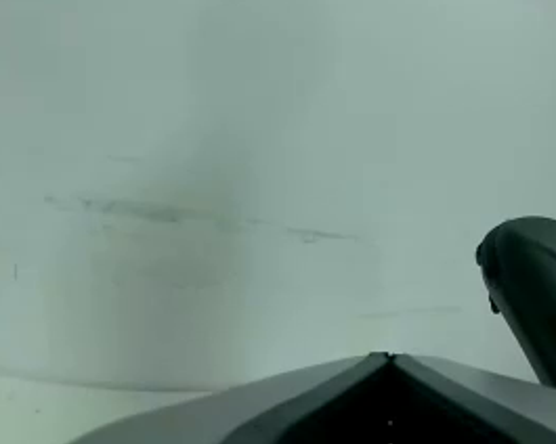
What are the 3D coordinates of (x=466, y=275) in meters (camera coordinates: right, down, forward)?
(0.429, 0.131, 0.639)

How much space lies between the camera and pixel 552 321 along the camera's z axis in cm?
11.2

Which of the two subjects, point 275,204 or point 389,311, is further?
point 389,311

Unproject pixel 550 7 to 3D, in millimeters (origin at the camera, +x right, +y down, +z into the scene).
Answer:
(825, -723, 640)

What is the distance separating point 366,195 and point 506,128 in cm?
45.3

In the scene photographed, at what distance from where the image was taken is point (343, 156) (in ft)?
1.717

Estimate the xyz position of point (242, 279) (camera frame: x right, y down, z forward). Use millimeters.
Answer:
(-56, 89, 504)

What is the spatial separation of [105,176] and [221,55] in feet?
0.771

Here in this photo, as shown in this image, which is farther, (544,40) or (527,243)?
(544,40)

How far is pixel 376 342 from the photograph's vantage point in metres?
0.587

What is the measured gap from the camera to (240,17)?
0.451 m

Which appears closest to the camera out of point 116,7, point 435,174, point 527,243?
point 527,243

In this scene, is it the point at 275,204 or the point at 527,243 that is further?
the point at 275,204

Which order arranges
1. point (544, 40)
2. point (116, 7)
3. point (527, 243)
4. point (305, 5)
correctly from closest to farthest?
point (527, 243)
point (116, 7)
point (305, 5)
point (544, 40)

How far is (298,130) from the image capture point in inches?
19.66

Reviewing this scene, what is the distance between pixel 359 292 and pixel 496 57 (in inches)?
26.01

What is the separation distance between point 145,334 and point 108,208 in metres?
0.187

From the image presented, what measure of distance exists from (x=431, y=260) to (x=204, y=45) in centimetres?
57.2

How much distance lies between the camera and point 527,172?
2.198 ft

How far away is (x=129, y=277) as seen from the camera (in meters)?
0.461

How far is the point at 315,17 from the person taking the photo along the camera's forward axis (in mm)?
480

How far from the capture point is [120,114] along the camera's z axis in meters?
0.432

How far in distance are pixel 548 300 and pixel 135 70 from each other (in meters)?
0.522
